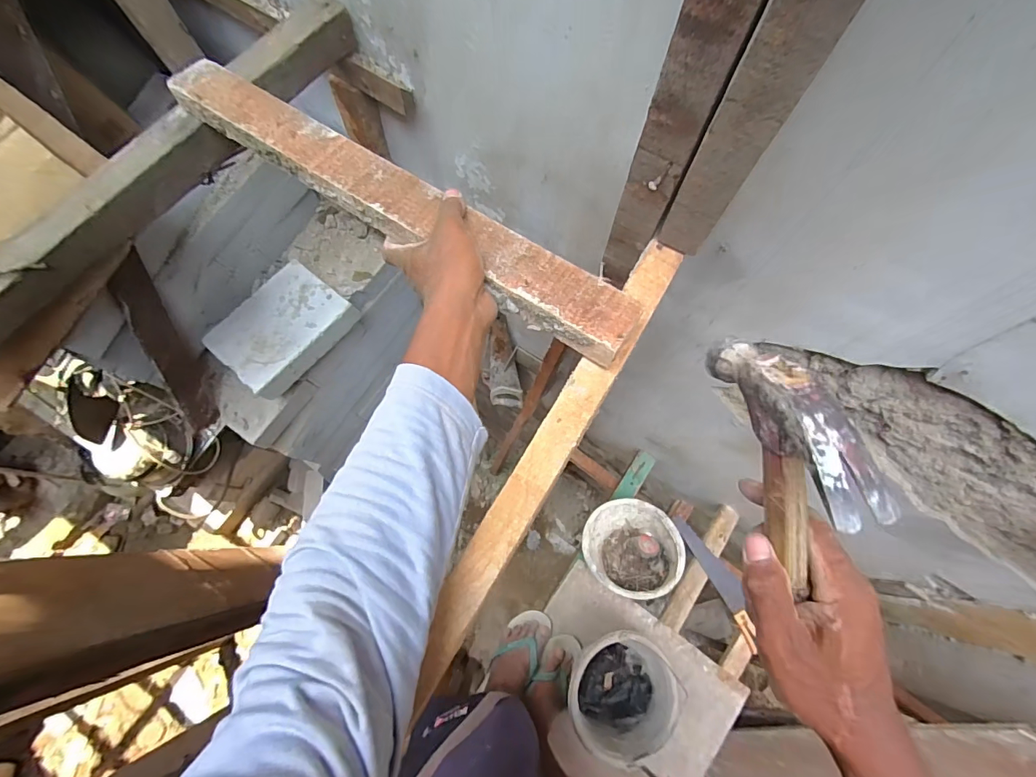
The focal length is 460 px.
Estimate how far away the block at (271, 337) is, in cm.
105.7
